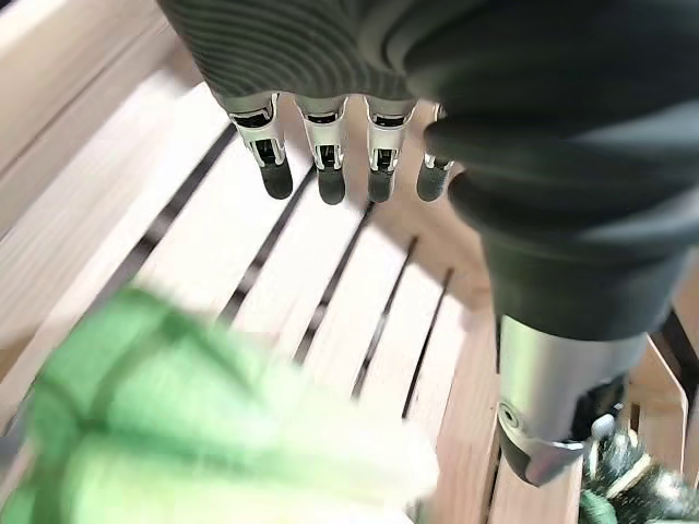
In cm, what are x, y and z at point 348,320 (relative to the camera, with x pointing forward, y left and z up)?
(36.4, 0.8, -4.1)

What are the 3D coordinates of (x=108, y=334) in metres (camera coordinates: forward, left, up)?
(0.204, 0.147, -0.031)

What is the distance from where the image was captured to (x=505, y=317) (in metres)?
0.08

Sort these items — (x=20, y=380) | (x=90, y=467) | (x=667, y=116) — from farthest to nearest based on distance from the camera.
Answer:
(x=20, y=380), (x=90, y=467), (x=667, y=116)

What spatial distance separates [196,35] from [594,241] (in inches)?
3.26

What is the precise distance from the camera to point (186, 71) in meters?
0.28

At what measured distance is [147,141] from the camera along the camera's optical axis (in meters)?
0.26

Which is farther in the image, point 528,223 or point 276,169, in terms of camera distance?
point 276,169

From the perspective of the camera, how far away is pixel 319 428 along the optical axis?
241mm

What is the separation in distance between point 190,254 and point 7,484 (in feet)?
0.58

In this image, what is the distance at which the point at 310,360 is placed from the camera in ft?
1.09

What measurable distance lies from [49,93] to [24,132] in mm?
30

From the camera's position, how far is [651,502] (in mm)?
346

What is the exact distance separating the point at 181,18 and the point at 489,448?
17.15 inches

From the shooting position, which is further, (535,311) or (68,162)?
(68,162)

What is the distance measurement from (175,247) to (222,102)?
0.21 m

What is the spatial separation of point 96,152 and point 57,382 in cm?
15.5

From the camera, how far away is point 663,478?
0.36 metres

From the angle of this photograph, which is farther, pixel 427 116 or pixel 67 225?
pixel 427 116

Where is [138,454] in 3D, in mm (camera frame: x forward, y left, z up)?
(175, 111, -88)

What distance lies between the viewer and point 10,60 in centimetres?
20.0

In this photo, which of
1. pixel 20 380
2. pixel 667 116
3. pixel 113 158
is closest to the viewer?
pixel 667 116

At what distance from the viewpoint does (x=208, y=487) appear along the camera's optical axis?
18.5 centimetres
